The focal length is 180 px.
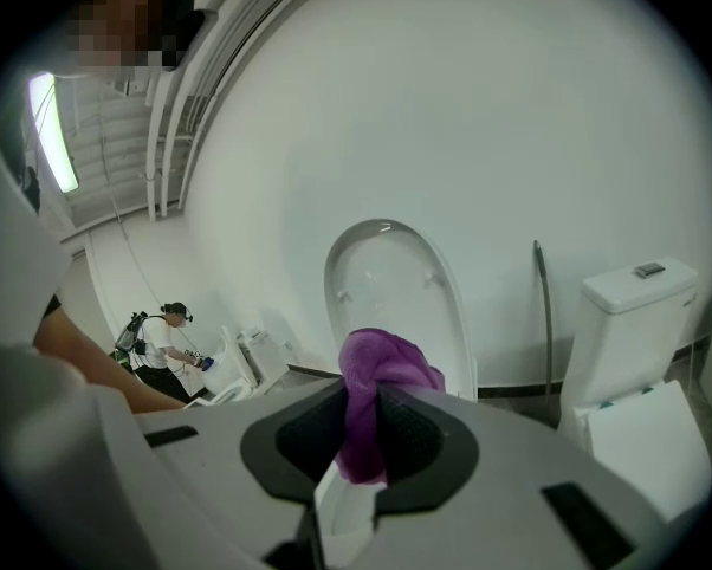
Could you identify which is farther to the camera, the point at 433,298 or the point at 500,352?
the point at 500,352

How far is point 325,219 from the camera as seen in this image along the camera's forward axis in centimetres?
86.2

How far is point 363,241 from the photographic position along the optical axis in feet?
1.563

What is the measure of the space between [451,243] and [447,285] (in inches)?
13.13

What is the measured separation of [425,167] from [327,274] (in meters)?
0.519

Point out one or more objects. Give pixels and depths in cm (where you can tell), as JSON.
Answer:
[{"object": "cloth", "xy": [377, 379], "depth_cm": 9.7}, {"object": "pipe", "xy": [548, 319]}, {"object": "raised lid", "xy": [388, 285], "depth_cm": 46.8}]

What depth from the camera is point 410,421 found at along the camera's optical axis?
0.221 feet

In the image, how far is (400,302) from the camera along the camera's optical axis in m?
0.460

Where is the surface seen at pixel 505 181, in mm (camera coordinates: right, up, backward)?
(488, 348, -436)

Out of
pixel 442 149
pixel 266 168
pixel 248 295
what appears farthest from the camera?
pixel 248 295

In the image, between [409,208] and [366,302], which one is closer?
[366,302]

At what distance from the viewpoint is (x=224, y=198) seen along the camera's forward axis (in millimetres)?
1301

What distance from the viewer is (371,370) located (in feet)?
0.321

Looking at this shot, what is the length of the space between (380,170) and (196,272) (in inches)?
122.15

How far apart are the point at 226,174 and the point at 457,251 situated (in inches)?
68.97

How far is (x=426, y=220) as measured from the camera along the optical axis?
63.0 cm

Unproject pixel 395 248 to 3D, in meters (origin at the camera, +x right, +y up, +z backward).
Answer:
(0.098, 0.090, -0.433)

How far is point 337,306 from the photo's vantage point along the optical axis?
0.559 meters
